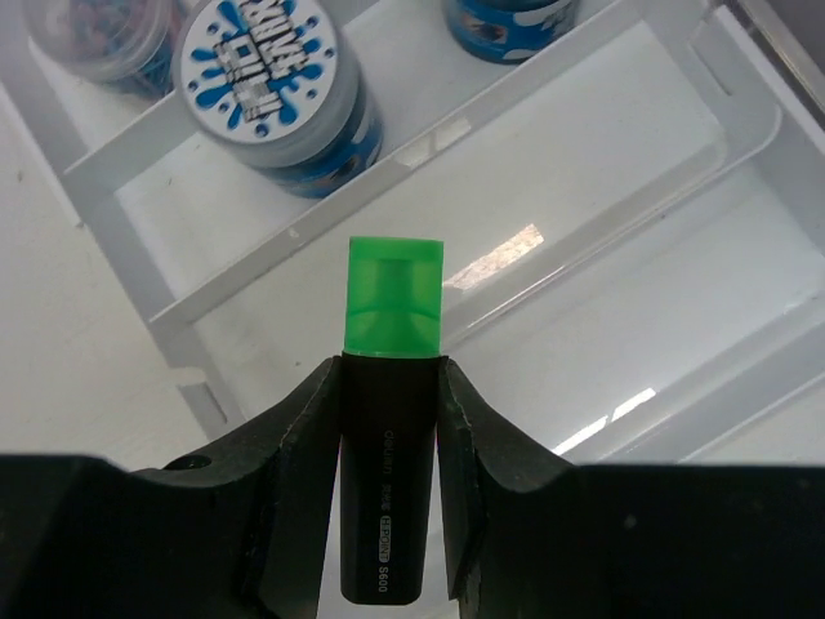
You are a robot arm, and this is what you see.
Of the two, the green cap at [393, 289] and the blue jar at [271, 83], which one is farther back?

The blue jar, it's more distant.

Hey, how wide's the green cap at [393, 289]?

I'd say 1.0 in.

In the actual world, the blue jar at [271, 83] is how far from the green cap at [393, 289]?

Around 3.7 in, point to point.

